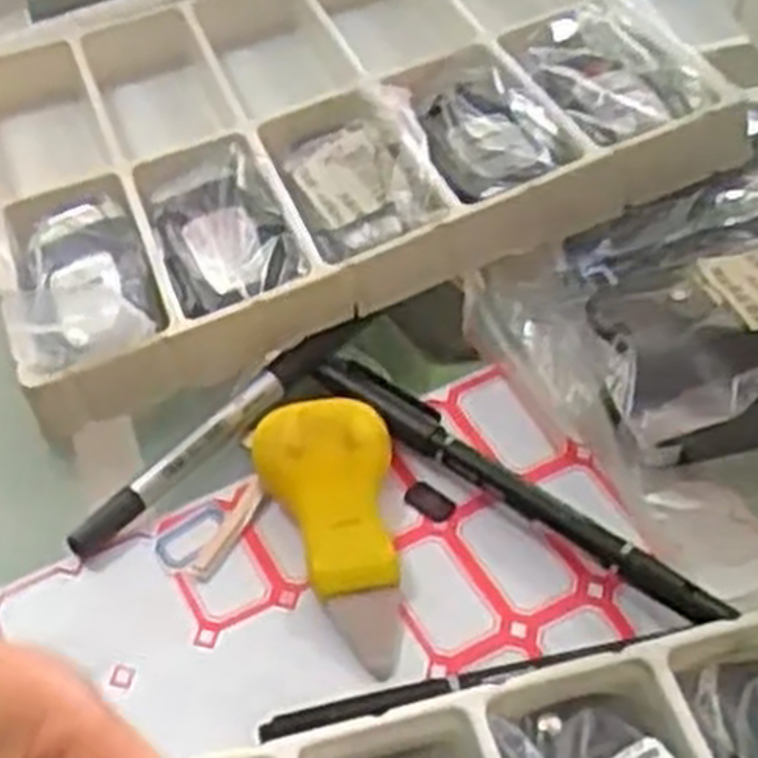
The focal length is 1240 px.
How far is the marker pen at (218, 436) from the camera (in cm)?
37.3
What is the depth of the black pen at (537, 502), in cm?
34.5
